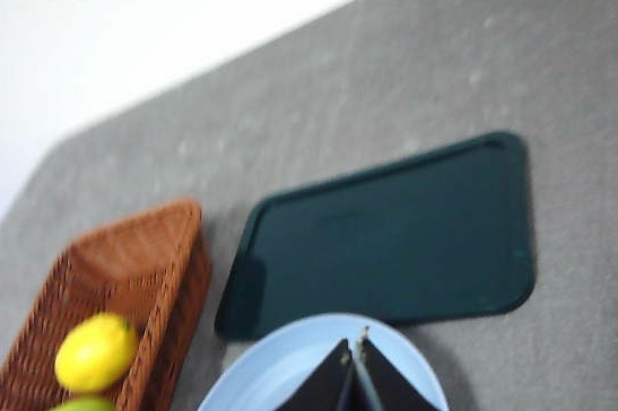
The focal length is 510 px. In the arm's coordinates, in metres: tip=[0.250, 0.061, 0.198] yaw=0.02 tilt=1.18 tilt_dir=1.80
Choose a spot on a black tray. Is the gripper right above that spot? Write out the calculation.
Black tray: at (380, 238)
Spot straight below the gripper: below the image
Error right in the image: about -0.060 m
Error up in the image: about 0.223 m
Image right, in the arm's axes = (cos(yaw), sin(yaw)) = (cos(0.02), sin(0.02)) = (1.000, 0.020)
Image up, in the arm's axes = (-sin(yaw), cos(yaw)) = (-0.020, 1.000)
Move = error right * image right + error up * image up = -0.060 * (1.000, 0.020) + 0.223 * (-0.020, 1.000) = (-0.064, 0.222) m
New position = tip + move = (0.250, 0.061) + (-0.064, 0.222) = (0.186, 0.283) m
Length of the move = sqrt((-0.064)^2 + 0.222^2) = 0.231 m
Lined up (within 0.02 m)? 0.231 >= 0.02, so no
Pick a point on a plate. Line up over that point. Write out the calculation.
Plate: at (279, 379)
Spot straight below the gripper: below the image
Error right in the image: about -0.150 m
Error up in the image: about 0.126 m
Image right, in the arm's axes = (cos(yaw), sin(yaw)) = (cos(0.02), sin(0.02)) = (1.000, 0.020)
Image up, in the arm's axes = (-sin(yaw), cos(yaw)) = (-0.020, 1.000)
Move = error right * image right + error up * image up = -0.150 * (1.000, 0.020) + 0.126 * (-0.020, 1.000) = (-0.153, 0.123) m
New position = tip + move = (0.250, 0.061) + (-0.153, 0.123) = (0.097, 0.184) m
Length of the move = sqrt((-0.153)^2 + 0.123^2) = 0.196 m
Lined up already (within 0.02 m)? 0.196 >= 0.02, so no
